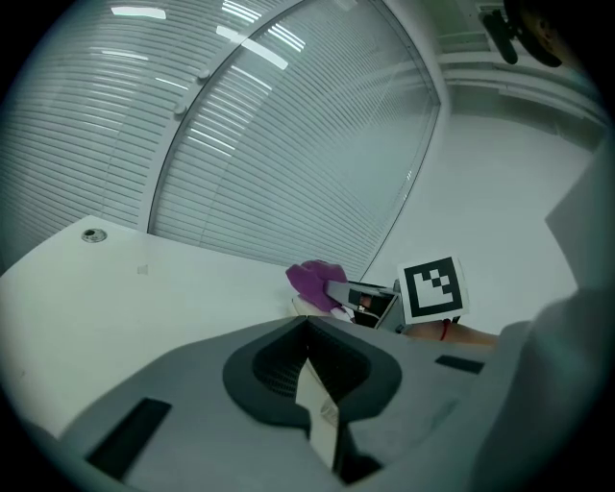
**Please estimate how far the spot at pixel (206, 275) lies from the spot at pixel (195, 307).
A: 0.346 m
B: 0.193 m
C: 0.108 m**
C

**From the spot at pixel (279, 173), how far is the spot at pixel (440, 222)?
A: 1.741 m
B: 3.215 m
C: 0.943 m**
C

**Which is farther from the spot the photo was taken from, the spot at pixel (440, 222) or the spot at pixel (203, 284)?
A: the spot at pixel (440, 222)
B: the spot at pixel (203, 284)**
A

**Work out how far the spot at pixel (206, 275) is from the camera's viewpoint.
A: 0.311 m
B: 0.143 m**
A

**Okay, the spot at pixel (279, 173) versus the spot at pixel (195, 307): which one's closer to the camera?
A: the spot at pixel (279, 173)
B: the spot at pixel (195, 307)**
B

